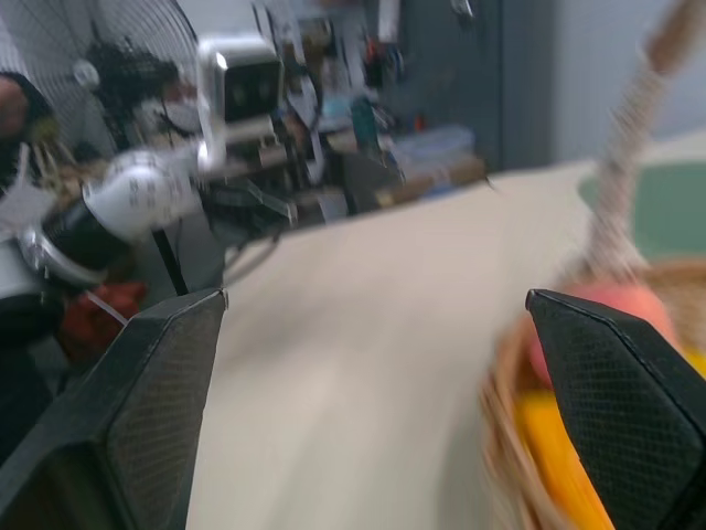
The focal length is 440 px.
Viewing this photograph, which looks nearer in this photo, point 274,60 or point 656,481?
point 656,481

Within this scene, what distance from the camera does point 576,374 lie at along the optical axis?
8.1 centimetres

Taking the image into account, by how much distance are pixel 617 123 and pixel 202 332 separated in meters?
0.194

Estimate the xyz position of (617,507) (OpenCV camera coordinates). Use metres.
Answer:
(0.043, 0.038, 0.068)

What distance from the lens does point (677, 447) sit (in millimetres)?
57

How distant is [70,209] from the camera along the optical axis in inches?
13.12

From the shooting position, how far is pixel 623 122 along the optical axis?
7.31 inches

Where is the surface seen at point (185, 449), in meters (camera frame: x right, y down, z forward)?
(-0.028, 0.032, 0.074)

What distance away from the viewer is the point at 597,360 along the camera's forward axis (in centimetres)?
7.4

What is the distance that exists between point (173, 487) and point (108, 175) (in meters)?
0.315

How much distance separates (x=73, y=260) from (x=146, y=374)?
0.331m

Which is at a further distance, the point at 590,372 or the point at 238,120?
the point at 238,120

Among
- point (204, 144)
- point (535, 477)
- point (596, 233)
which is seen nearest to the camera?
point (535, 477)

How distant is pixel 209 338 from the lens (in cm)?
8.9

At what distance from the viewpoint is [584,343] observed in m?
0.078

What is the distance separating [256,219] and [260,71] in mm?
98

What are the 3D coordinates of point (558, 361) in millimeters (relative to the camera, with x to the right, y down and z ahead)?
(43, 20, 89)

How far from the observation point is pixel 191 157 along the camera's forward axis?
0.318 m

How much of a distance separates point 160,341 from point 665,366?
0.247 ft

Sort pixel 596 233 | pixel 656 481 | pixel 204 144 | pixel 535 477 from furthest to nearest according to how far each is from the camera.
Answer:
pixel 204 144, pixel 596 233, pixel 535 477, pixel 656 481

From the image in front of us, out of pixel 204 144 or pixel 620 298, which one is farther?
pixel 204 144

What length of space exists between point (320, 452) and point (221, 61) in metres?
0.250

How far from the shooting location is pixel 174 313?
0.245ft
